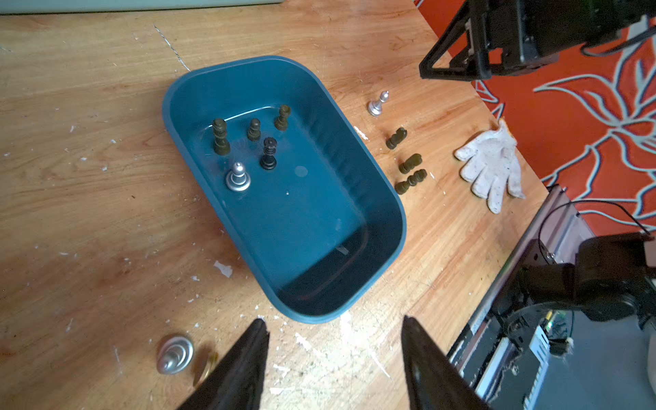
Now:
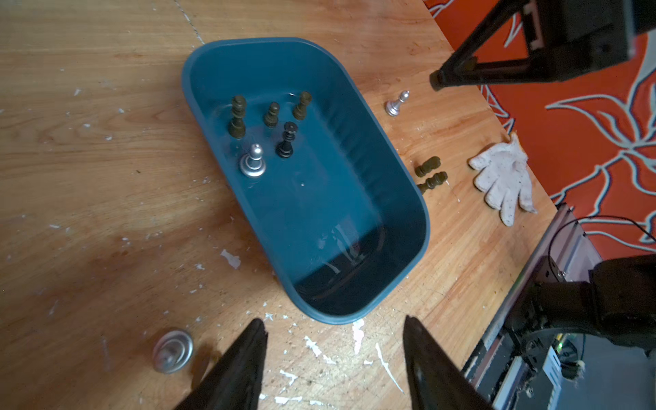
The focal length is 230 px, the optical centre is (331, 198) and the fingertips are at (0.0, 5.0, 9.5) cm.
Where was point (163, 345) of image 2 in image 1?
[166, 350]
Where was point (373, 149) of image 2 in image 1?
[351, 154]
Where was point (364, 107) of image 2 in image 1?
[339, 115]
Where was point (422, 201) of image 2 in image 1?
[398, 201]
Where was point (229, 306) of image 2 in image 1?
[224, 311]
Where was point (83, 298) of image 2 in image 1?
[94, 314]
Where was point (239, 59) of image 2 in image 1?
[216, 84]
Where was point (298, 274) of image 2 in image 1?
[284, 279]
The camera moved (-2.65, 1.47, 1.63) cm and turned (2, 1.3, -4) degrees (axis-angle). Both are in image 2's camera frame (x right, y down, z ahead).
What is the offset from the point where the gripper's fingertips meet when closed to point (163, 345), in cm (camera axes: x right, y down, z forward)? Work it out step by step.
Match in image 1: (166, 350)
Lens distortion: small
Corrected for the turn = (166, 350) rotated by (-2, -1.3, 4) degrees = (143, 352)
Shift in x = 143 − 163 = -20 px
Pixels from centre = 143 − 331 = -188 px
Depth = (focal length × move right − pixels from centre × move ahead) / shift = (230 × (-2.65) − (-188) × 1.63) / (-20) = (-609.5 − (-306.44)) / (-20) = -303.06 / (-20) = 15.2 cm
Right of the camera ≈ -11.2 cm
Down from the camera ≈ 9.1 cm
From the fingertips = (right, down, depth) − fingertips = (-11.2, 9.1, 15.2) − (0.0, 5.0, 9.5) = (-11.2, 4.1, 5.7) cm
Between the fingers? no
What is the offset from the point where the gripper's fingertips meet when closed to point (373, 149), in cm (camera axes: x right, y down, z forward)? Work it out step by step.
Match in image 1: (351, 154)
Lens distortion: small
Corrected for the turn = (351, 154) rotated by (-2, -1.3, 4) degrees = (348, 164)
Shift in x = 348 − 373 = -25 px
Pixels from centre = 348 − 331 = 17 px
Depth = (focal length × move right − pixels from centre × move ahead) / shift = (230 × (-2.65) − 17 × 1.63) / (-25) = (-609.5 − 27.71) / (-25) = -637.21 / (-25) = 25.5 cm
Right of the camera ≈ 4.7 cm
Down from the camera ≈ -5.0 cm
From the fingertips = (right, down, depth) − fingertips = (4.7, -5.0, 25.5) − (0.0, 5.0, 9.5) = (4.7, -10.0, 16.0) cm
Between the fingers? no
